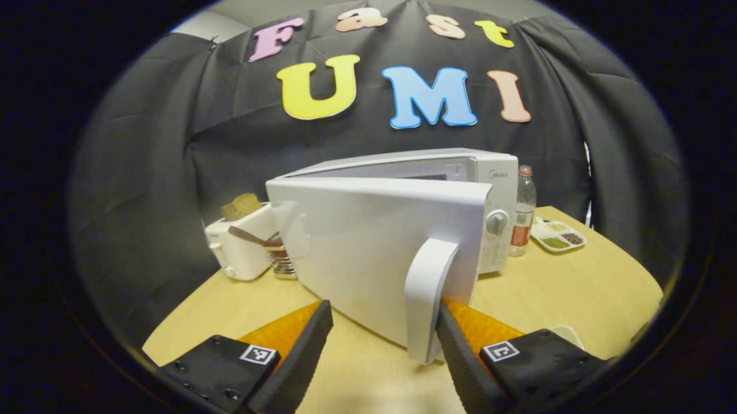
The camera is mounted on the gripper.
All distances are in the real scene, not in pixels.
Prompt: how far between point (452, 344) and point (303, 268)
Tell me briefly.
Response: Around 31.3 cm, point to point.

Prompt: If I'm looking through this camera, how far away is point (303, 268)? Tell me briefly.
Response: Estimated at 34.5 cm.

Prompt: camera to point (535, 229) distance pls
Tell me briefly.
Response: Close to 48.0 cm.

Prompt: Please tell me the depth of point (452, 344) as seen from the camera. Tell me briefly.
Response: 8.1 cm from the camera.

